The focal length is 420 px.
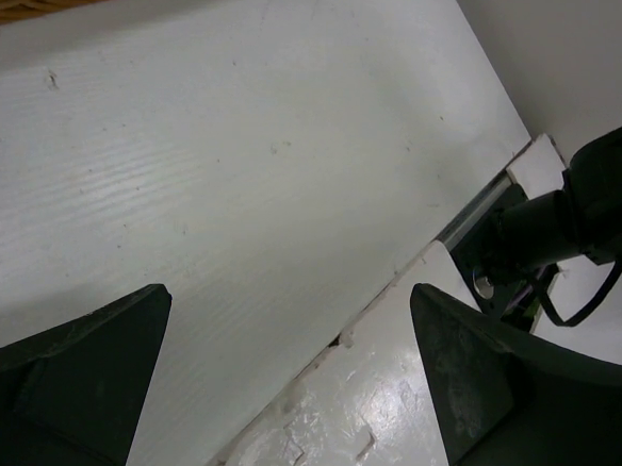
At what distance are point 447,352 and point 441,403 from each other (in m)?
0.017

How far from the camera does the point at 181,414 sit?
0.556 ft

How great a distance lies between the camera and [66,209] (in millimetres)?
169

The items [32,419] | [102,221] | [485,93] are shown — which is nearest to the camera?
[32,419]

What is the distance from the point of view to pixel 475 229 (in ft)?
1.234

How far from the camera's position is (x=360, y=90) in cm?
34.1

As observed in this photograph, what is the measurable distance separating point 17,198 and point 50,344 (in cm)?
9.8

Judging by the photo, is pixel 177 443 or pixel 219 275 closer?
pixel 177 443

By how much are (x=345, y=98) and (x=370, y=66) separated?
0.205ft

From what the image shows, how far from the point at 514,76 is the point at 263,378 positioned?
613mm

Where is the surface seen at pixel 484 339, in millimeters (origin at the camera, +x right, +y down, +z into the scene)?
(38, 24, 91)

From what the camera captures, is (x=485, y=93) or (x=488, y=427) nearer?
(x=488, y=427)

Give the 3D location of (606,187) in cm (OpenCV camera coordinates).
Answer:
(21.8, -3.3, 31.0)

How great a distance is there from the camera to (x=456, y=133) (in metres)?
0.430

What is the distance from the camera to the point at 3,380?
0.224ft

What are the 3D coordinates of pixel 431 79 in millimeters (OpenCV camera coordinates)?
(125, -159, 435)

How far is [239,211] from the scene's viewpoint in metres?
0.224

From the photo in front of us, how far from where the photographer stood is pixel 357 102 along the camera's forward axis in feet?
1.089

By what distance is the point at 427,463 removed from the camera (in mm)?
248

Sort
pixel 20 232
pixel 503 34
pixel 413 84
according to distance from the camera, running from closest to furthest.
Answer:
pixel 20 232, pixel 413 84, pixel 503 34

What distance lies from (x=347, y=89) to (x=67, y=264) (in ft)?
0.801

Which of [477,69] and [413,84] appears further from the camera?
[477,69]

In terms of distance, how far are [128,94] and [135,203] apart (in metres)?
0.059
